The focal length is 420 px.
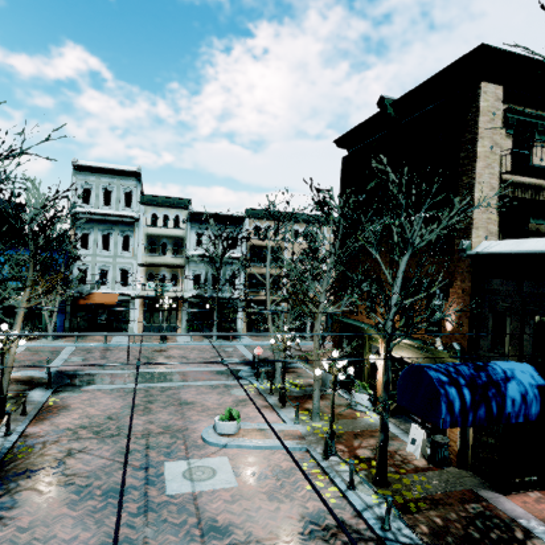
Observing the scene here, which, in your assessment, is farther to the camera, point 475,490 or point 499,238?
point 499,238

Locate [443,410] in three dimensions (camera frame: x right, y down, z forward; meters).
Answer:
(4.02, 3.23, 9.61)

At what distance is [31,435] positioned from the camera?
16.2m

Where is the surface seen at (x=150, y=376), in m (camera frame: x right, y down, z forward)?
(-6.92, 5.97, 24.82)

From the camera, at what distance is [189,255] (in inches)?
1503

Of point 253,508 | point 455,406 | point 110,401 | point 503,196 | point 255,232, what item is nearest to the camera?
point 455,406

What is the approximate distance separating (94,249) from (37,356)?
36.8 ft

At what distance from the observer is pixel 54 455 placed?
575 inches

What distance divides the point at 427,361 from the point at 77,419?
1431 cm

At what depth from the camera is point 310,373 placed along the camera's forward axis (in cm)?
2634

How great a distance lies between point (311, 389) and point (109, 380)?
1103 cm

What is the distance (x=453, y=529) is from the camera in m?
10.6

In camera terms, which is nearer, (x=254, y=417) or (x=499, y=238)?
(x=499, y=238)

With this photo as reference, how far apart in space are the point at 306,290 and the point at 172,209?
24104mm

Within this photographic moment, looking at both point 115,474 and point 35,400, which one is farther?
point 35,400

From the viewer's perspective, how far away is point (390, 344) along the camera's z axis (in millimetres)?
12600

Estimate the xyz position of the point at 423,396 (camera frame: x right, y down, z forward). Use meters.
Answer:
(3.80, 3.09, 10.28)

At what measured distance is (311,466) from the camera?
14250mm

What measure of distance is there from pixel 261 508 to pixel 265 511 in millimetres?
168

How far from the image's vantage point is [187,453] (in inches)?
592

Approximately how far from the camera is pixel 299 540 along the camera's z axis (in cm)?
1035

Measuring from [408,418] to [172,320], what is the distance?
25.3 metres

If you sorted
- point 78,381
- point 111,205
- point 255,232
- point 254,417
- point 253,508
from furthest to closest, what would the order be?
point 255,232, point 111,205, point 78,381, point 254,417, point 253,508
